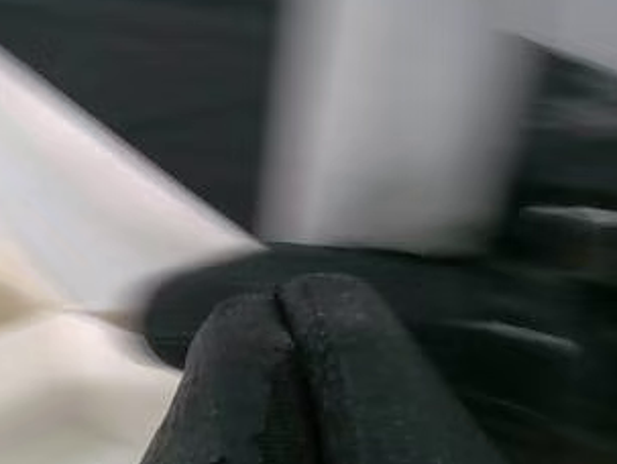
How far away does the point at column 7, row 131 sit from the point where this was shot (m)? 0.327
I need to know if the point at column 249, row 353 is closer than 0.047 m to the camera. No.
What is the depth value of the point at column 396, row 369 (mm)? 73
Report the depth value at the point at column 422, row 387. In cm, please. 7.2
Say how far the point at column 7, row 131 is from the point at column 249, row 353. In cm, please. 28.3
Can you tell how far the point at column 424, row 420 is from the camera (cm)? 6.8
